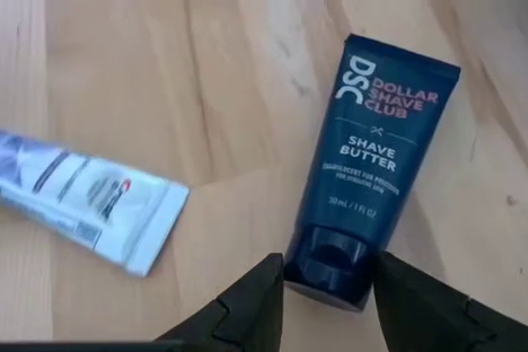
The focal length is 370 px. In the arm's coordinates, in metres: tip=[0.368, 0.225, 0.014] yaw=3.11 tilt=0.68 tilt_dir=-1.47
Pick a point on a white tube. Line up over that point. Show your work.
White tube: pixel (66, 192)
Going straight down, the gripper lands at: (326, 268)
Error right in the image: about -0.091 m
Error up in the image: about 0.028 m
Image right, in the arm's axes = (cos(yaw), sin(yaw)) = (cos(3.11), sin(3.11)) = (-1.000, 0.032)
Image up, in the arm's axes = (-sin(yaw), cos(yaw)) = (-0.032, -1.000)
Move = error right * image right + error up * image up = -0.091 * (-1.000, 0.032) + 0.028 * (-0.032, -1.000) = (0.090, -0.031) m
Target = tip + move = (0.368, 0.225) + (0.090, -0.031) = (0.458, 0.194) m
Length of the move = sqrt(0.090^2 + (-0.031)^2) = 0.095 m
Lined up to begin with (within 0.02 m)? 0.095 >= 0.02, so no
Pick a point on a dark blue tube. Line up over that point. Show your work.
Dark blue tube: pixel (375, 159)
Going straight down, the gripper lands at: (326, 268)
Error right in the image: about 0.016 m
Error up in the image: about 0.034 m
Image right, in the arm's axes = (cos(yaw), sin(yaw)) = (cos(3.11), sin(3.11)) = (-1.000, 0.032)
Image up, in the arm's axes = (-sin(yaw), cos(yaw)) = (-0.032, -1.000)
Move = error right * image right + error up * image up = 0.016 * (-1.000, 0.032) + 0.034 * (-0.032, -1.000) = (-0.017, -0.033) m
Target = tip + move = (0.368, 0.225) + (-0.017, -0.033) = (0.351, 0.192) m
Length of the move = sqrt((-0.017)^2 + (-0.033)^2) = 0.037 m
Lined up to begin with (within 0.02 m)? 0.037 >= 0.02, so no
